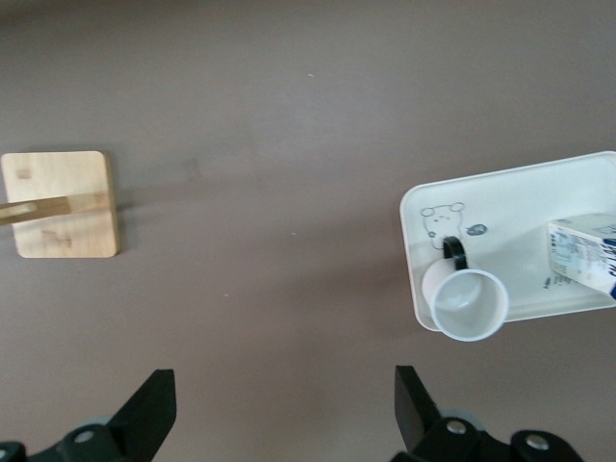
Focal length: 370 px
forward reach from the jaw tips to the handle seen at (452,245): 333mm.
vertical aim offset for the handle seen at (452,245), gripper frame: 19mm up.
the handle seen at (452,245) left or right of hand: Right.
